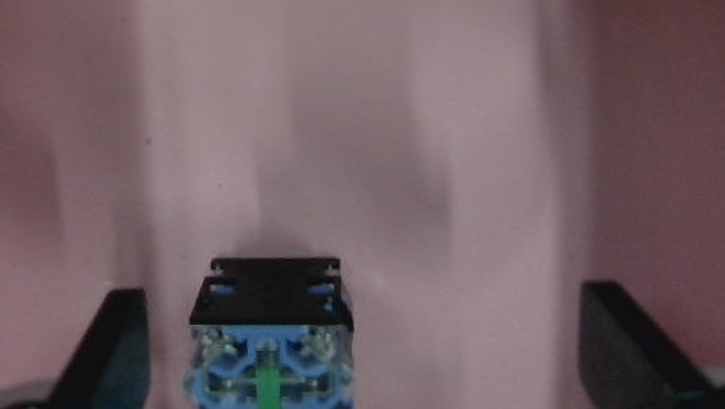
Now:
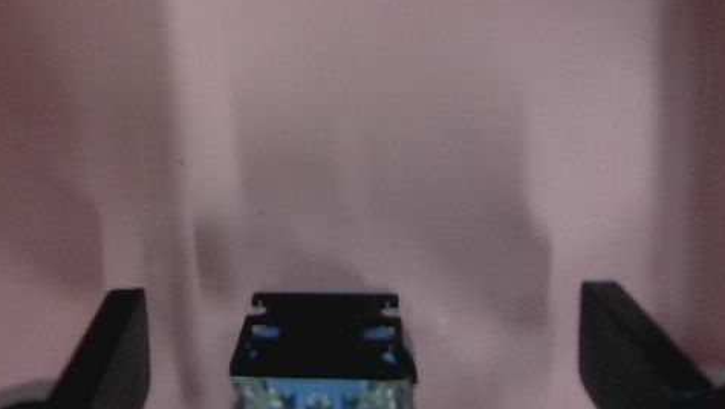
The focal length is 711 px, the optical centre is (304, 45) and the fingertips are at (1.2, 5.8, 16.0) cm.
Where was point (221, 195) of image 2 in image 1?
[183, 171]
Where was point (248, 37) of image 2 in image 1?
[205, 31]
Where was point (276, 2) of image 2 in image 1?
out of view
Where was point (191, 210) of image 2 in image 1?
[157, 185]
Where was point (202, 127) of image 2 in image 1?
[166, 111]
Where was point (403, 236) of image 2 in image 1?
[342, 206]
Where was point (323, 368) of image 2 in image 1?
[271, 317]
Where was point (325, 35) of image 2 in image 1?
[270, 29]
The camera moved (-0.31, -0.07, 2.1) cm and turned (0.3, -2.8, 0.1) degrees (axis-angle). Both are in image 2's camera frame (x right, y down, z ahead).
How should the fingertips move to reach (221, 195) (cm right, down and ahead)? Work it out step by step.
Same point in image 1: (183, 171)
Lens distortion: small
Corrected for the turn = (183, 171) rotated by (-0.3, 2.8, -0.1) degrees = (219, 174)
Parallax in y = 174 - 195 = -21 px
Pixels from centre = 174 - 45 = 129 px
Depth = (focal length * move down - pixels from centre * move ahead) / parallax = (711 * (-0.07) - 129 * 2.1) / (-21) = (-49.77 - 270.9) / (-21) = -320.67 / (-21) = 15.3 cm
Right of the camera = (x - centre x) * depth / focal length = (221 - 304) * 15.3 / 711 = -1.8 cm
Down from the camera = (y - centre y) * depth / focal length = (195 - 45) * 15.3 / 711 = 3.2 cm
From the fingertips = (right, down, depth) - fingertips = (-1.8, 3.2, 15.3) - (1.2, 5.8, 16.0) = (-3.0, -2.6, -0.7) cm
Is that point where the fingertips would close? no
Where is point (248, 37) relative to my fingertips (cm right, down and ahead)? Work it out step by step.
Same point in image 1: (205, 31)
Lens distortion: small
Corrected for the turn = (205, 31) rotated by (-0.3, 2.8, -0.1) degrees = (240, 35)
Parallax in x = 240 - 248 = -8 px, too small to triangulate
Depth: about 14.6 cm
Right of the camera = (x - centre x) * depth / focal length = (248 - 304) * 14.6 / 711 = -1.1 cm
Down from the camera = (y - centre y) * depth / focal length = (37 - 45) * 14.6 / 711 = -0.2 cm
From the fingertips = (right, down, depth) - fingertips = (-1.1, -0.2, 14.6) - (1.2, 5.8, 16.0) = (-2.3, -6.0, -1.4) cm
Is that point where the fingertips would close? no
